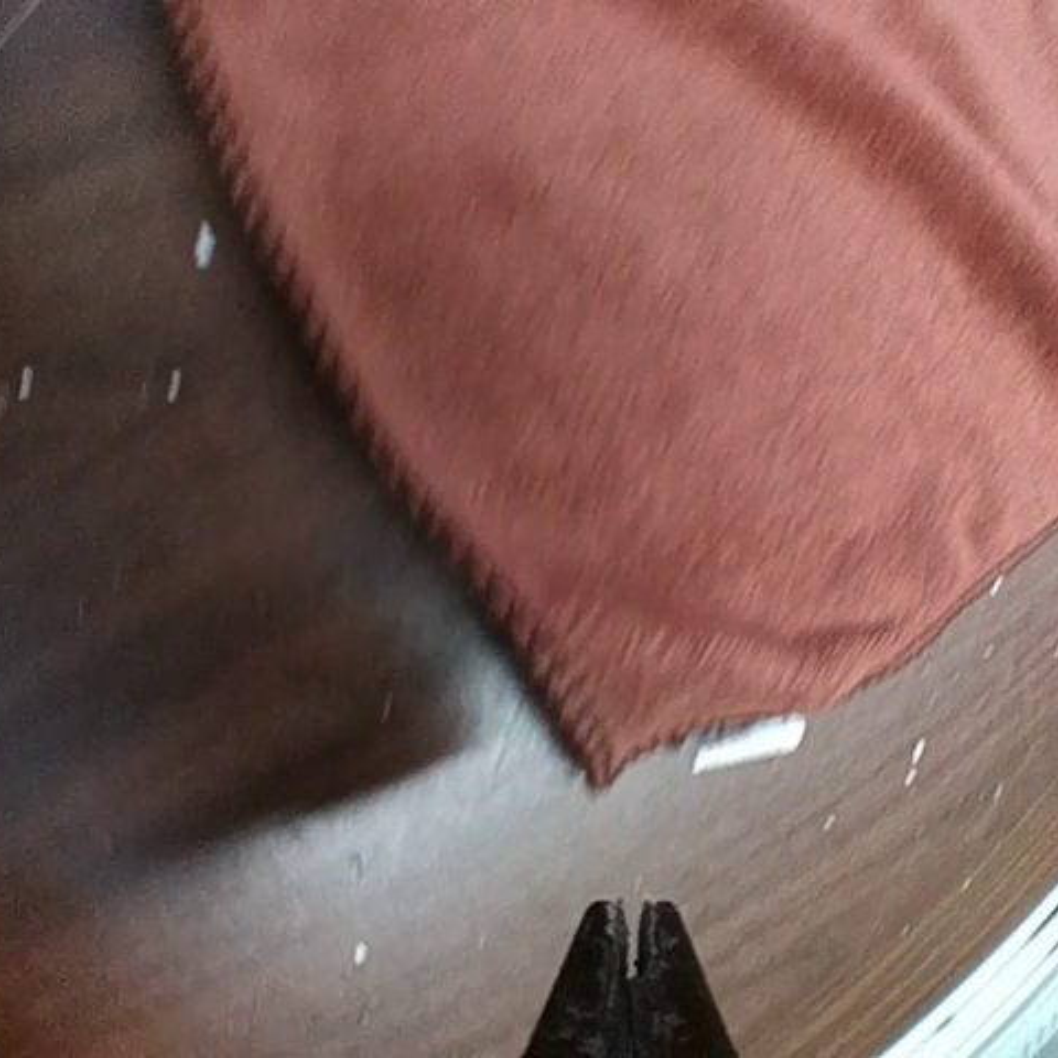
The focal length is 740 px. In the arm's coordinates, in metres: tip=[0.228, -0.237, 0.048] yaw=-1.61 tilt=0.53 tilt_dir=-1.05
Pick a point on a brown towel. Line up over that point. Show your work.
Brown towel: at (739, 318)
Spot straight below the gripper: (525, 805)
Offset right in the image ≈ 0.043 m
Offset up in the image ≈ 0.090 m
Image right, in the arm's axes = (cos(yaw), sin(yaw)) = (cos(-1.61), sin(-1.61)) = (-0.039, -0.999)
Image up, in the arm's axes = (-sin(yaw), cos(yaw)) = (0.999, -0.039)
Move = offset right * image right + offset up * image up = 0.043 * (-0.039, -0.999) + 0.090 * (0.999, -0.039) = (0.088, -0.046) m
New position = tip + move = (0.228, -0.237) + (0.088, -0.046) = (0.316, -0.283) m
Distance to move = sqrt(0.088^2 + (-0.046)^2) = 0.099 m
Lined up before moving (within 0.02 m)? 0.099 >= 0.02, so no
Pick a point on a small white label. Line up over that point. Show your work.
Small white label: at (776, 737)
Spot straight below the gripper: (525, 805)
Offset right in the image ≈ 0.057 m
Offset up in the image ≈ 0.003 m
Image right, in the arm's axes = (cos(yaw), sin(yaw)) = (cos(-1.61), sin(-1.61)) = (-0.039, -0.999)
Image up, in the arm's axes = (-sin(yaw), cos(yaw)) = (0.999, -0.039)
Move = offset right * image right + offset up * image up = 0.057 * (-0.039, -0.999) + 0.003 * (0.999, -0.039) = (0.001, -0.057) m
New position = tip + move = (0.228, -0.237) + (0.001, -0.057) = (0.229, -0.294) m
Distance to move = sqrt(0.001^2 + (-0.057)^2) = 0.057 m
Lined up before moving (within 0.02 m)? 0.057 >= 0.02, so no
